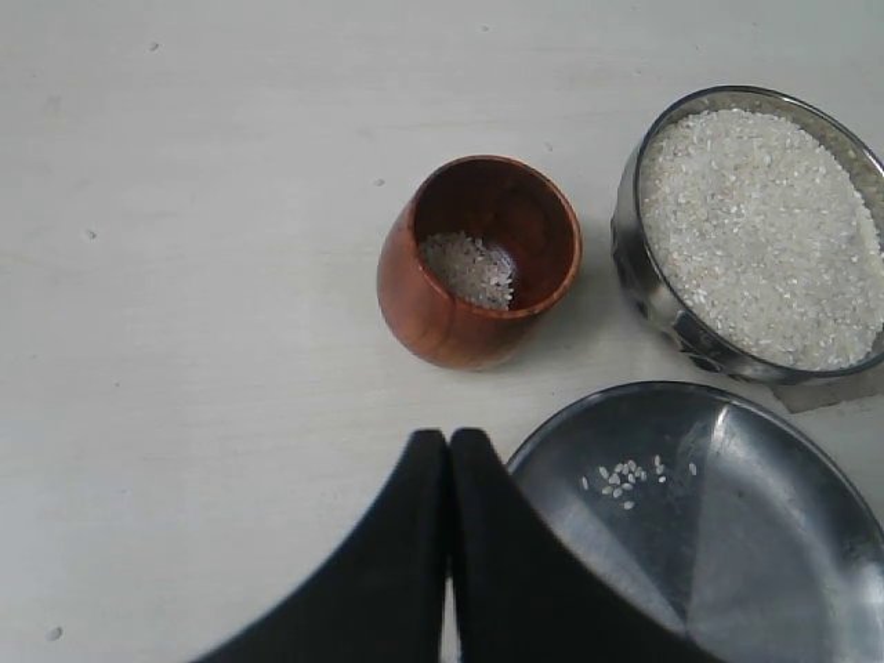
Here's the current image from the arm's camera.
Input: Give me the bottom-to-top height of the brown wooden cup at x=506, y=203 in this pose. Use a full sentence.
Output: As it sits, the brown wooden cup at x=506, y=203 is 78 mm tall.
